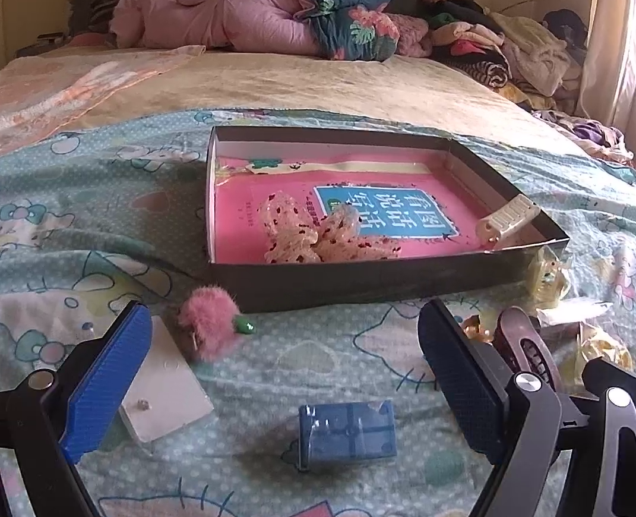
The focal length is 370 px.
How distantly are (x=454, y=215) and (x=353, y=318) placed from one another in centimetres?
18.9

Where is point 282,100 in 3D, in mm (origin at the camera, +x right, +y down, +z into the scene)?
(-58, -271, 587)

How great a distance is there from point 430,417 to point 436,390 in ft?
0.06

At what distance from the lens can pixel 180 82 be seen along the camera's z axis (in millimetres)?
648

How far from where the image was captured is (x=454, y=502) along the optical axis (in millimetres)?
140

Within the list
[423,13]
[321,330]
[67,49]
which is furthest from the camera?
[423,13]

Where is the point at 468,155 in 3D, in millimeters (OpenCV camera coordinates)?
(186, -119, 407)

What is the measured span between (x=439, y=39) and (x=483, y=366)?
190.9cm

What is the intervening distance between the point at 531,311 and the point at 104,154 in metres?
0.45

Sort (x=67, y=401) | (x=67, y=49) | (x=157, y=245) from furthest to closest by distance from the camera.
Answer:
(x=67, y=49)
(x=157, y=245)
(x=67, y=401)

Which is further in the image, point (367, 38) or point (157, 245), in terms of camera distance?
point (367, 38)

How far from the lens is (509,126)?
72.9cm

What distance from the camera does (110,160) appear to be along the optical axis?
0.31 meters

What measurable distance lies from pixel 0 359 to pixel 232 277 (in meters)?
0.15

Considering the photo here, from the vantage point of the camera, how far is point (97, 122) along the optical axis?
0.46 m

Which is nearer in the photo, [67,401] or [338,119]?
[67,401]

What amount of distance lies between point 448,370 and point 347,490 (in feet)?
0.30

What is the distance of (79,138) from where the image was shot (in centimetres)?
36.2

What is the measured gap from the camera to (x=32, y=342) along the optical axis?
160 millimetres

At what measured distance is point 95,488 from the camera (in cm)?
11.9

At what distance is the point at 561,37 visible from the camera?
1506 mm

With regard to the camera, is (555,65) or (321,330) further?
(555,65)

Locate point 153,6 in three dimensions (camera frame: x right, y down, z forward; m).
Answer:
(-0.635, -0.978, 1.078)
